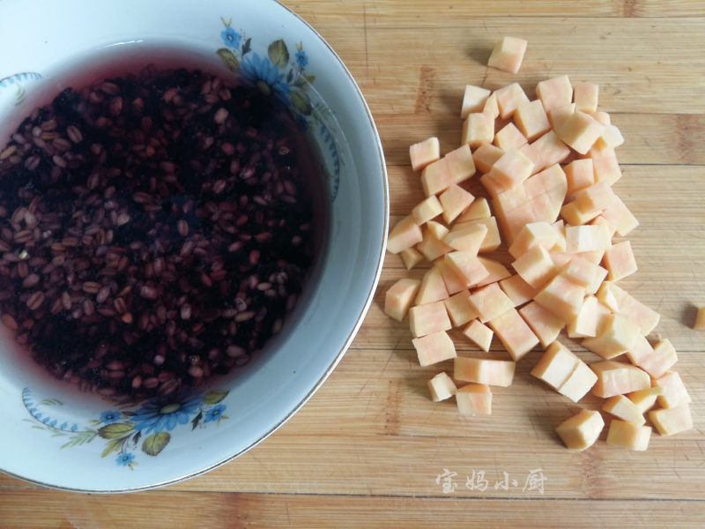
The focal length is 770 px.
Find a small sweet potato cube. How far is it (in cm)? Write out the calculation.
Position in the image: (484, 371)
Opposite edges: (454, 368), (513, 374)
Size in pixels = √((513 - 454)² + (374 - 368)²) = 59 px
Physical size ≈ 2.5 cm
Distance = focal length · physical size / size in pixels = 770 · 2.5 / 59 = 32.6 cm
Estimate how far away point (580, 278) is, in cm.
32.2
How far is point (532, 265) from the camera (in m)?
0.322
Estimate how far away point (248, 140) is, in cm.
31.9
